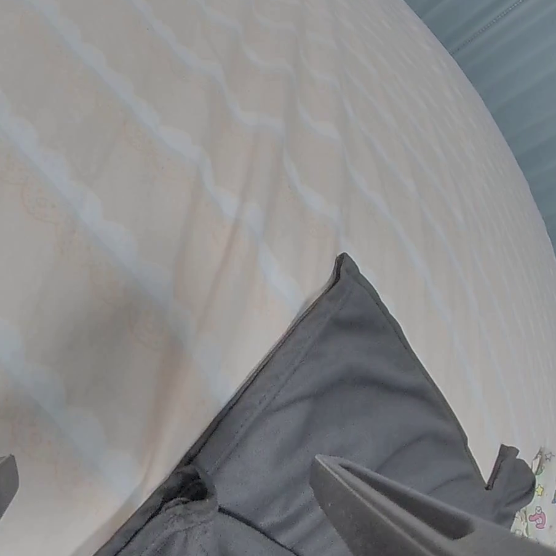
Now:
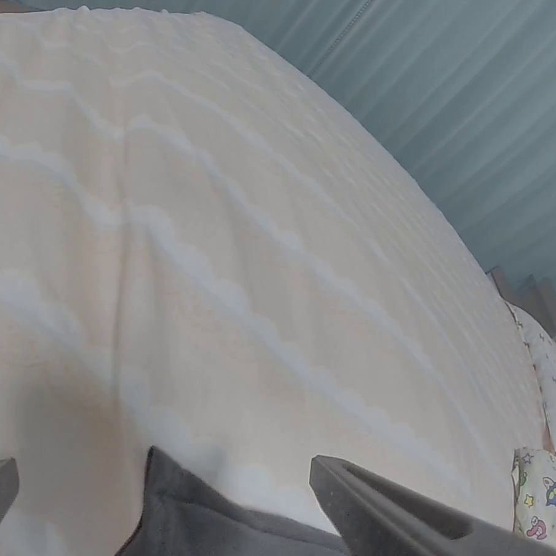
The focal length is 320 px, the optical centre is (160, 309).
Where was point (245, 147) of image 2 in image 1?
[399, 105]
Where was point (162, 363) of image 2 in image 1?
[350, 211]
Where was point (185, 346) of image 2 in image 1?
[361, 208]
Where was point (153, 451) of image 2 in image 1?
[344, 251]
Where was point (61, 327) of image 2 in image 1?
[303, 172]
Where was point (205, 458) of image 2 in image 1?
[365, 270]
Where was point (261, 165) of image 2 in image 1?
[408, 121]
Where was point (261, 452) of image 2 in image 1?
[390, 285]
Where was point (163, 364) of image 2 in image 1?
[350, 212]
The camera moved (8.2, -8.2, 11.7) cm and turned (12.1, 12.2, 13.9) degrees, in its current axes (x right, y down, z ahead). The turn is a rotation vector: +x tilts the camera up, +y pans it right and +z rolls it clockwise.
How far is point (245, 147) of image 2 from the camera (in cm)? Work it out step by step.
Match in image 1: (399, 105)
Lens distortion: too large to triangulate
Estimated depth ≈ 30.8 cm
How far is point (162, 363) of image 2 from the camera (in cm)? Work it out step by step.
Match in image 1: (350, 211)
Lens distortion: too large to triangulate
Estimated depth ≈ 15.4 cm
